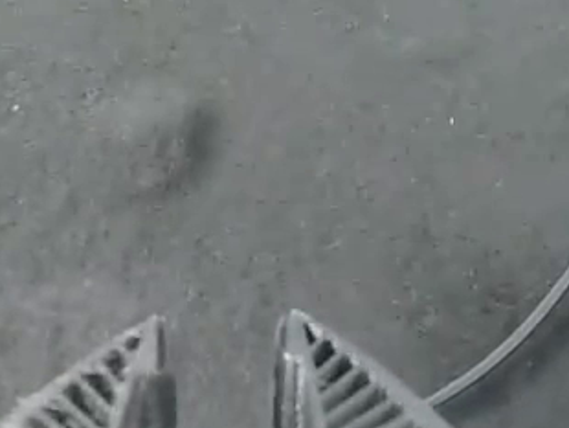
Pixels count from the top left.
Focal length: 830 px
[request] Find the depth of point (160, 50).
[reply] 243 millimeters.
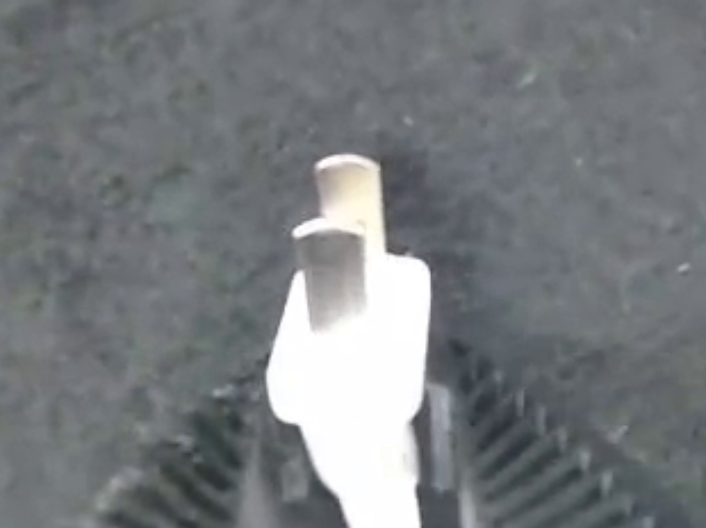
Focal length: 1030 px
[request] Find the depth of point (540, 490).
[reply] 96 millimeters.
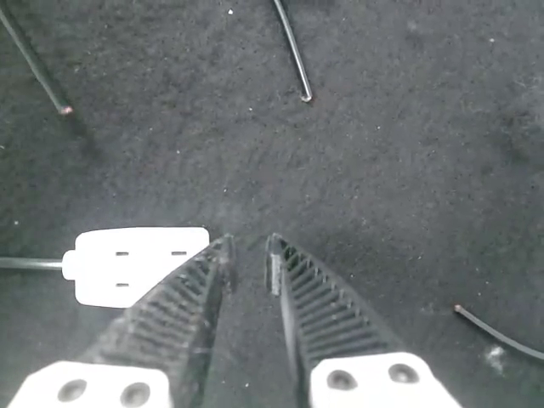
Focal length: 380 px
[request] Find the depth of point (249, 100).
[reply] 171 millimeters.
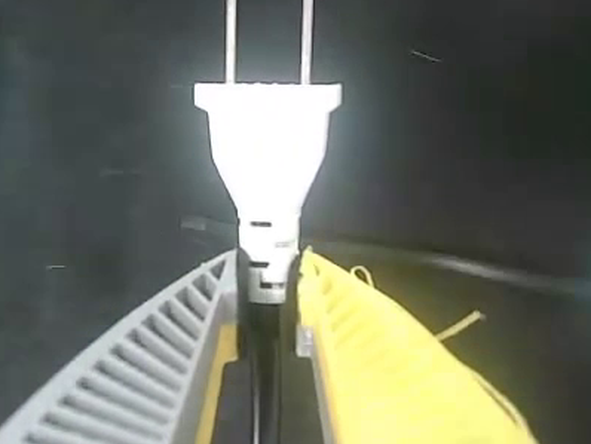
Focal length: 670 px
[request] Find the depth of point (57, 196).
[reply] 207 millimeters.
